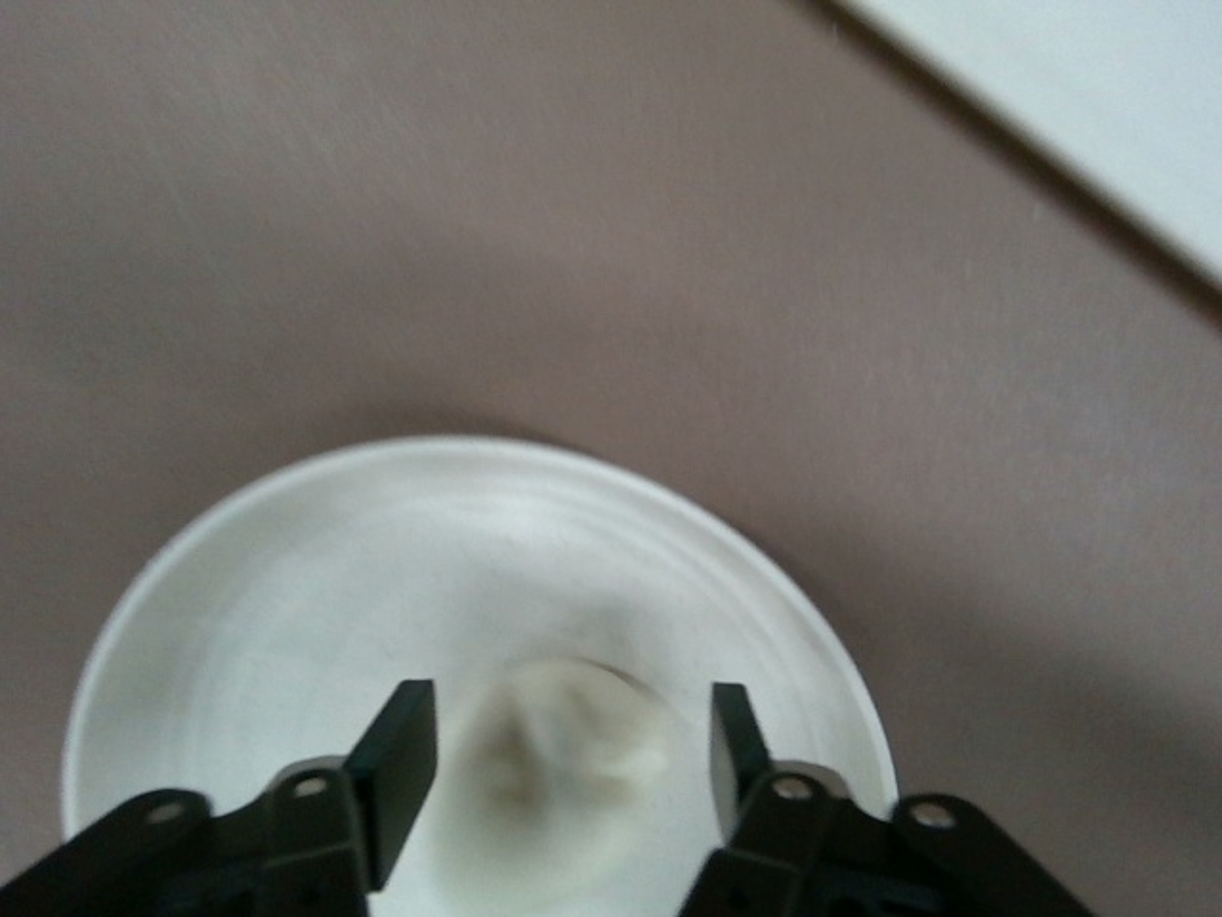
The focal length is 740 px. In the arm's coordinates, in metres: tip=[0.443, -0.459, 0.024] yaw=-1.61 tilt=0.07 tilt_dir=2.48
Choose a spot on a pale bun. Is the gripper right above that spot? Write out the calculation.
Pale bun: pixel (564, 734)
Spot straight below the gripper: (581, 693)
Offset right in the image ≈ -0.005 m
Offset up in the image ≈ -0.011 m
Image right, in the arm's axes = (cos(yaw), sin(yaw)) = (cos(-1.61), sin(-1.61)) = (-0.039, -0.999)
Image up, in the arm's axes = (-sin(yaw), cos(yaw)) = (0.999, -0.039)
Move = offset right × image right + offset up × image up = -0.005 × (-0.039, -0.999) + (-0.011) × (0.999, -0.039) = (-0.011, 0.005) m
Target = tip + move = (0.443, -0.459) + (-0.011, 0.005) = (0.432, -0.454) m
Distance to move = √((-0.011)² + 0.005²) = 0.012 m
Lined up (within 0.02 m)? 0.012 < 0.02, so yes
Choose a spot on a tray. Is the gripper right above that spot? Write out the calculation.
Tray: pixel (1089, 98)
Spot straight below the gripper: (581, 693)
Offset right in the image ≈ 0.116 m
Offset up in the image ≈ 0.140 m
Image right, in the arm's axes = (cos(yaw), sin(yaw)) = (cos(-1.61), sin(-1.61)) = (-0.039, -0.999)
Image up, in the arm's axes = (-sin(yaw), cos(yaw)) = (0.999, -0.039)
Move = offset right × image right + offset up × image up = 0.116 × (-0.039, -0.999) + 0.140 × (0.999, -0.039) = (0.135, -0.121) m
Target = tip + move = (0.443, -0.459) + (0.135, -0.121) = (0.578, -0.580) m
Distance to move = √(0.135² + (-0.121)²) = 0.181 m
Lined up (within 0.02 m)? 0.181 ≥ 0.02, so no
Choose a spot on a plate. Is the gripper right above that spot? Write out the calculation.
Plate: pixel (289, 575)
Spot straight below the gripper: (581, 693)
Offset right in the image ≈ -0.069 m
Offset up in the image ≈ 0.034 m
Image right, in the arm's axes = (cos(yaw), sin(yaw)) = (cos(-1.61), sin(-1.61)) = (-0.039, -0.999)
Image up, in the arm's axes = (-sin(yaw), cos(yaw)) = (0.999, -0.039)
Move = offset right × image right + offset up × image up = -0.069 × (-0.039, -0.999) + 0.034 × (0.999, -0.039) = (0.037, 0.068) m
Target = tip + move = (0.443, -0.459) + (0.037, 0.068) = (0.480, -0.391) m
Distance to move = √(0.037² + 0.068²) = 0.077 m
Lined up (within 0.02 m)? 0.077 ≥ 0.02, so no
